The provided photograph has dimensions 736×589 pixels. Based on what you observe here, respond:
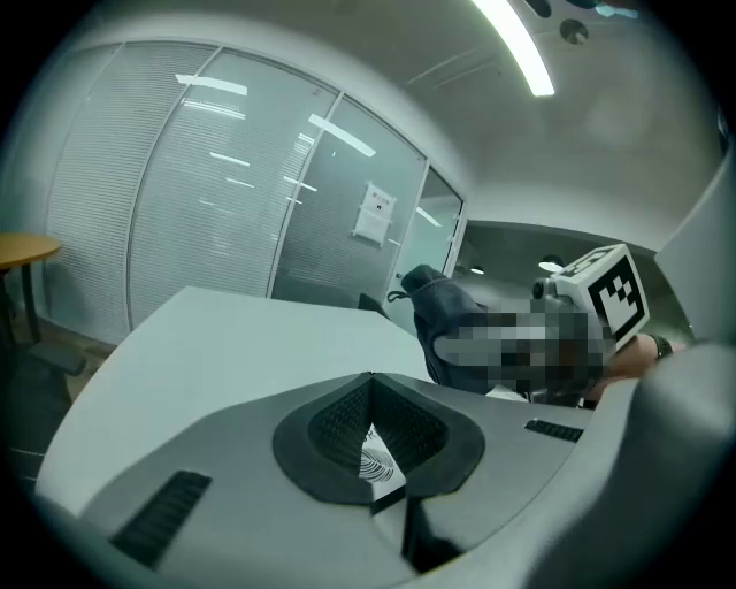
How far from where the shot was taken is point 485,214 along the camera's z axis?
219.6cm

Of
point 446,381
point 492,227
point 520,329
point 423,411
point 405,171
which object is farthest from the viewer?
point 492,227

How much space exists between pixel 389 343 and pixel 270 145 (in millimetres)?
1454

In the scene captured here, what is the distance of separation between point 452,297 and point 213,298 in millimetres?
752

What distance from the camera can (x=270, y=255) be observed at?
3.728ft

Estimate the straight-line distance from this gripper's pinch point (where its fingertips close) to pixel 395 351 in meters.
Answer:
0.546

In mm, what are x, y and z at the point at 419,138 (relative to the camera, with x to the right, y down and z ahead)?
(537, -1708, 1500)

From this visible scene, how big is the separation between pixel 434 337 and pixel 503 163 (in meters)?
3.342

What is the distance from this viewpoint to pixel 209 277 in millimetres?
942

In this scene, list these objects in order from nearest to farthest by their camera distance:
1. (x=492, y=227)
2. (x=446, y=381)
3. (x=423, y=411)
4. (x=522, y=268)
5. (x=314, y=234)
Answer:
1. (x=423, y=411)
2. (x=446, y=381)
3. (x=314, y=234)
4. (x=492, y=227)
5. (x=522, y=268)

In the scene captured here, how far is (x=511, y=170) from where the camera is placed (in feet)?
5.956

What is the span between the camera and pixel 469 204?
92.52 inches

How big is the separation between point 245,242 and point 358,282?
99.5 centimetres

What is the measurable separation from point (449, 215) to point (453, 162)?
2.445ft

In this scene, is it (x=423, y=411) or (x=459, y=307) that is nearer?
(x=423, y=411)

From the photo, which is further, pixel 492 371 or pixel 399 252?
pixel 399 252

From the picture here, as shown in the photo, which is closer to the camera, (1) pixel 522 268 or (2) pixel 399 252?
(2) pixel 399 252

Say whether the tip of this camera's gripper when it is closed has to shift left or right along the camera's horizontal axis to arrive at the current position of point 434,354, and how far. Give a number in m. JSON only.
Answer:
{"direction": "right", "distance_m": 0.049}

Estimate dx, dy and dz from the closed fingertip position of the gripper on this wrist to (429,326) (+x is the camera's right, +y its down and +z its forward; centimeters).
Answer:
(4.5, -2.4, 3.9)

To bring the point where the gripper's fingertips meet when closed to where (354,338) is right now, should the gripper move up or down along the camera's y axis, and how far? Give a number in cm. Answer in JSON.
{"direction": "down", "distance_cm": 11.5}

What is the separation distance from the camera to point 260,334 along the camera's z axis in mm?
438

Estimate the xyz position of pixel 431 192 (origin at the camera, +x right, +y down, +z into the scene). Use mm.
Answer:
(779, -1278, 1957)

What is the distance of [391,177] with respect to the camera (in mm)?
1477

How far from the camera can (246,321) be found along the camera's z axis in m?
0.470

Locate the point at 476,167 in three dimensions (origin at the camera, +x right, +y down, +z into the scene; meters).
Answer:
(1.709, -2.029, 2.170)

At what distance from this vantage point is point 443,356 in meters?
0.140

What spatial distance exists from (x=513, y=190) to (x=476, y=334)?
9.789 ft
